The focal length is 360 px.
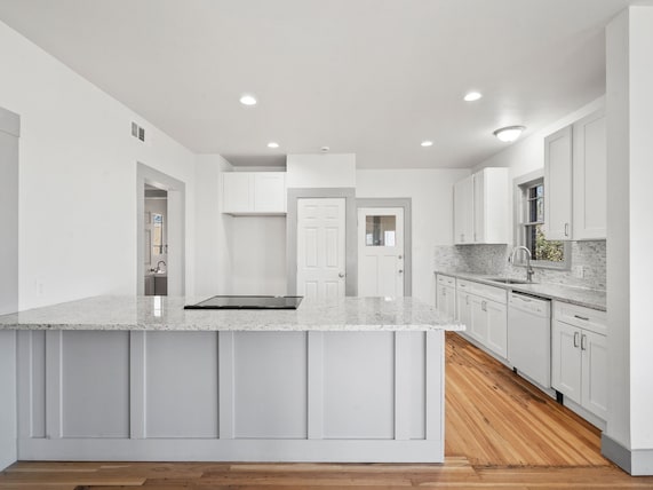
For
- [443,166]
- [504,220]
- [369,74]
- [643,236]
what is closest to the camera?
[643,236]

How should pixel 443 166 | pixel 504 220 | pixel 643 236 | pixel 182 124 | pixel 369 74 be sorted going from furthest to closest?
pixel 443 166, pixel 504 220, pixel 182 124, pixel 369 74, pixel 643 236

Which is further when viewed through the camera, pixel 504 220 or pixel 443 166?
pixel 443 166

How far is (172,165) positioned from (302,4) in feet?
9.15

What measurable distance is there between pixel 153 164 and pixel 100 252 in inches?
48.8

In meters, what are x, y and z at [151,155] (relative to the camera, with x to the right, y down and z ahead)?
(-1.75, -0.90, 3.64)

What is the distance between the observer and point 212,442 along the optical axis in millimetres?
2139

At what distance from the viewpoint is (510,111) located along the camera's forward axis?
3327 mm

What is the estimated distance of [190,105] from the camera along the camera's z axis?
3.18 m

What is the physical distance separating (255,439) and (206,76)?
2461 millimetres

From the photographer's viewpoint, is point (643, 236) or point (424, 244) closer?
point (643, 236)

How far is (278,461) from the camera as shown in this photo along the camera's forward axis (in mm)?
2126

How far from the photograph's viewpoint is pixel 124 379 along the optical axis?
2.15 metres

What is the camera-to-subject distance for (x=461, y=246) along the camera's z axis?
18.9ft

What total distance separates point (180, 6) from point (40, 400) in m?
2.35

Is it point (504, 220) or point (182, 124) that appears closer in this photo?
point (182, 124)

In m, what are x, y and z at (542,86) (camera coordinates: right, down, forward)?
(1.69, -1.24, 2.81)

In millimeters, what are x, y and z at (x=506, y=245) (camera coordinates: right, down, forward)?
(2371, 5, 4746)

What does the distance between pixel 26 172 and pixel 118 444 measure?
67.3 inches

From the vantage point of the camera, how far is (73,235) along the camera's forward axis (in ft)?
8.30

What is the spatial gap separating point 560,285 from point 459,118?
1951 mm

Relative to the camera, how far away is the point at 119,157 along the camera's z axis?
3095 millimetres

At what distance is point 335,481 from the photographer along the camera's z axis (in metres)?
1.96
